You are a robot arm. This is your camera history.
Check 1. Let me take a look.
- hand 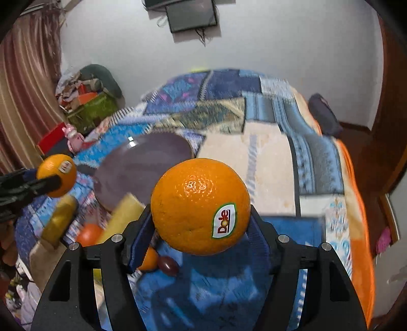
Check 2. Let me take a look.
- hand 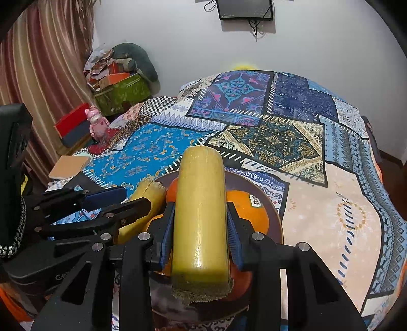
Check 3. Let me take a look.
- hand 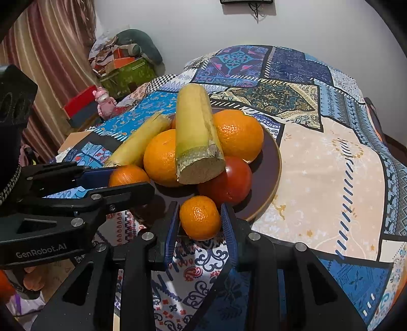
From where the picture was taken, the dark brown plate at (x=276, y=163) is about 6.1 inches away.
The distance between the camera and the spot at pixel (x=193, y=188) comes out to 6.5 inches.
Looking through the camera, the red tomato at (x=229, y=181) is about 4.7 inches away.
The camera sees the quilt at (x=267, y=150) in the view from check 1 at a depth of 9.2 inches.
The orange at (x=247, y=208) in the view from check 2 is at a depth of 5.1 inches.
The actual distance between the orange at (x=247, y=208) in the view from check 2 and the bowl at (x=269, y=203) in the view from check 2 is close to 2.2 inches.
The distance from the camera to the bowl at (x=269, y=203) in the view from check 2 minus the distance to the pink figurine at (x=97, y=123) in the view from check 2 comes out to -23.1 inches.
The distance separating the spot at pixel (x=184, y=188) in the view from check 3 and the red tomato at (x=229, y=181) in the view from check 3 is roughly 2.5 inches.
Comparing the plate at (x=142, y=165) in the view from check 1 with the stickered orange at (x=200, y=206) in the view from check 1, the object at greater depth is the plate.
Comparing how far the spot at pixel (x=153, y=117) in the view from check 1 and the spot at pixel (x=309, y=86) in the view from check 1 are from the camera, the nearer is the spot at pixel (x=153, y=117) in the view from check 1.
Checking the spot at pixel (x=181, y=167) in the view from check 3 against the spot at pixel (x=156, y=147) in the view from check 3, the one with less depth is the spot at pixel (x=181, y=167) in the view from check 3.
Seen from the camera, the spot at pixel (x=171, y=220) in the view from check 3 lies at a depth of 3.7 inches.
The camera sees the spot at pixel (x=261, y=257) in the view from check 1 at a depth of 2.8 inches.
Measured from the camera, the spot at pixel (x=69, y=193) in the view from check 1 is 10.0 inches away.
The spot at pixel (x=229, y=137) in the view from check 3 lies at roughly 5.4 inches from the camera.
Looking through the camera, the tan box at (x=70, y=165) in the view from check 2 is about 19.4 inches away.
